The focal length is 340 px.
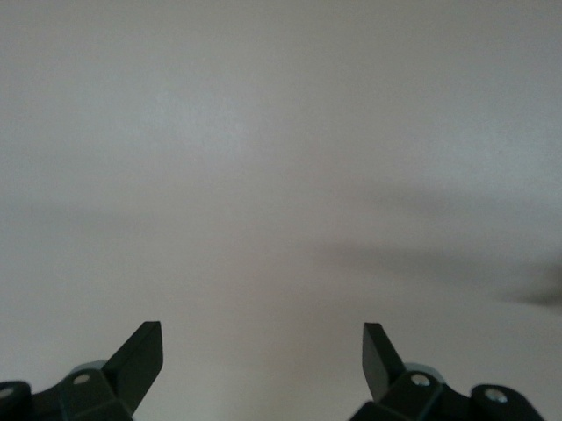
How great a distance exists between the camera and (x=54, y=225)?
55.4 cm

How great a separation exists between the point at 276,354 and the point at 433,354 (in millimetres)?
255

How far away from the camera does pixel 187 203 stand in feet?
1.744

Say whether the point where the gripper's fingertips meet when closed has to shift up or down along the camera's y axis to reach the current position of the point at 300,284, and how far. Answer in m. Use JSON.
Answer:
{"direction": "down", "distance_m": 0.050}

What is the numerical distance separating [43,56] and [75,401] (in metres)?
0.587

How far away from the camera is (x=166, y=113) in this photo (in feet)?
1.672

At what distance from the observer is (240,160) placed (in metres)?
0.514

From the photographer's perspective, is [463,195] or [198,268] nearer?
[463,195]

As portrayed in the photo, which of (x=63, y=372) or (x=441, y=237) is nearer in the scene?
(x=441, y=237)

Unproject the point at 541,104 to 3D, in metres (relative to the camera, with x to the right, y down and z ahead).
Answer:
(0.359, -0.153, 0.470)

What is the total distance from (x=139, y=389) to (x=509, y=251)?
54.7 centimetres

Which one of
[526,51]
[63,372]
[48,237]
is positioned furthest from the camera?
[63,372]

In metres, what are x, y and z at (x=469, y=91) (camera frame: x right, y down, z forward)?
(0.261, -0.172, 0.474)

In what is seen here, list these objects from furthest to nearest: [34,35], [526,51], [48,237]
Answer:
[48,237], [34,35], [526,51]

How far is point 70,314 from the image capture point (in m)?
0.580

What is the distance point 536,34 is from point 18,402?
624 millimetres

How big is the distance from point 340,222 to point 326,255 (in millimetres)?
57

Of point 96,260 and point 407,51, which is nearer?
point 407,51

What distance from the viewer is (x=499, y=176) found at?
19.31 inches

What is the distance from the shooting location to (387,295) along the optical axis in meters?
0.533

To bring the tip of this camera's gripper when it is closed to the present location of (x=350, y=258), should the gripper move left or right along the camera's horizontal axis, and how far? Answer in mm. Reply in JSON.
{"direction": "right", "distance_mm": 114}

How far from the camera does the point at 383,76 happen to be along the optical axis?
1.572 feet

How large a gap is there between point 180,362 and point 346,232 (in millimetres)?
359

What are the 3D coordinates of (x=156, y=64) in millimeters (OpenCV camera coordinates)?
(-187, -221, 498)

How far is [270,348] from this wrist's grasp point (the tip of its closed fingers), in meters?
0.431

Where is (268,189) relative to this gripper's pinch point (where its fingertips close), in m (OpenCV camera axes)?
(-0.013, -0.101, 0.355)

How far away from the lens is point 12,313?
58.7cm
